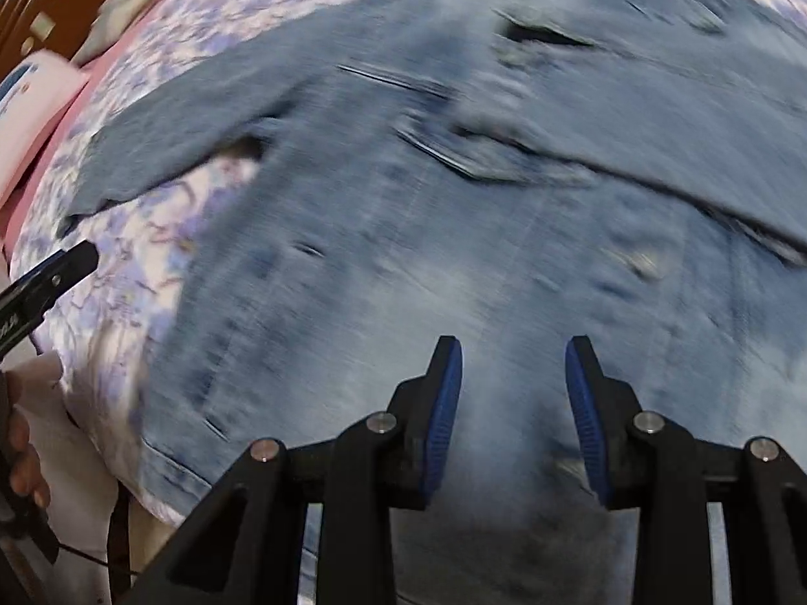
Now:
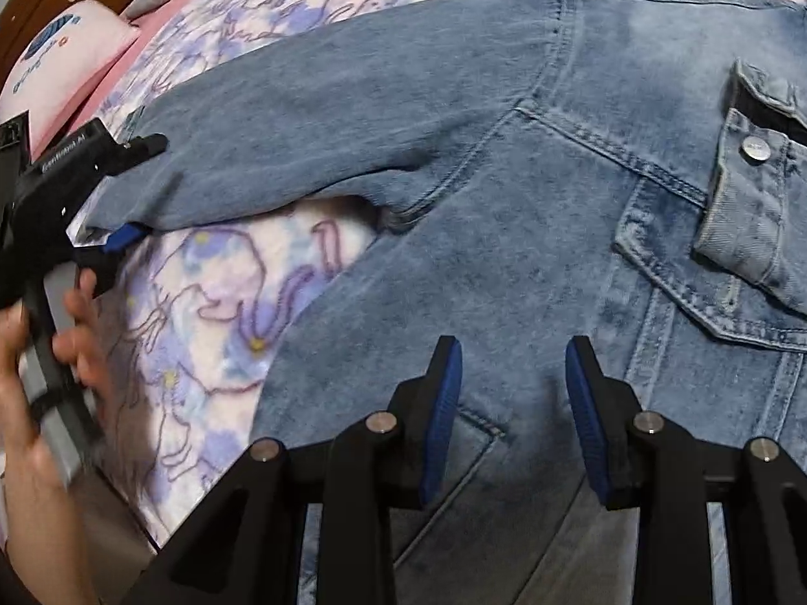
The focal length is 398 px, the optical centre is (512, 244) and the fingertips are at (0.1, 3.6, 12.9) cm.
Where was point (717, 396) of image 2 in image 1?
[476, 217]
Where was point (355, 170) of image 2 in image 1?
[245, 122]
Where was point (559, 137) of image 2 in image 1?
[364, 78]
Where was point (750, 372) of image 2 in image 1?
[505, 200]
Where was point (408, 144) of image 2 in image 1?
[273, 100]
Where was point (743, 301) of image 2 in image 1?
[496, 153]
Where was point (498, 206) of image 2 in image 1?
[323, 122]
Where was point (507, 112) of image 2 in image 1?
[333, 70]
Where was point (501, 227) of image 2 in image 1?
[324, 134]
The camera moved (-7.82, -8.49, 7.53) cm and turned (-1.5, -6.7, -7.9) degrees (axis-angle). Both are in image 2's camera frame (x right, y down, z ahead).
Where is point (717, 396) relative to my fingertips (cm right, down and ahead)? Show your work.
In image 1: (476, 217)
Lens distortion: too large to triangulate
Depth by eye ≈ 14.0 cm
Right of the camera ≈ 8.5 cm
Down from the camera ≈ 6.3 cm
From the fingertips = (right, down, depth) − fingertips = (8.5, 6.3, 14.0) − (0.1, 3.6, 12.9) = (8.4, 2.7, 1.1) cm
Would the fingertips close on that exact spot? no
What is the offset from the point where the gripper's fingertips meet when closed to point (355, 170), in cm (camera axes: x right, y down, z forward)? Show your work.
In image 1: (245, 122)
Lens distortion: too large to triangulate
Depth by eye ≈ 17.6 cm
Right of the camera ≈ -7.4 cm
Down from the camera ≈ -3.5 cm
From the fingertips = (right, down, depth) − fingertips = (-7.4, -3.5, 17.6) − (0.1, 3.6, 12.9) = (-7.5, -7.1, 4.7) cm
Would the fingertips close on that exact spot? no
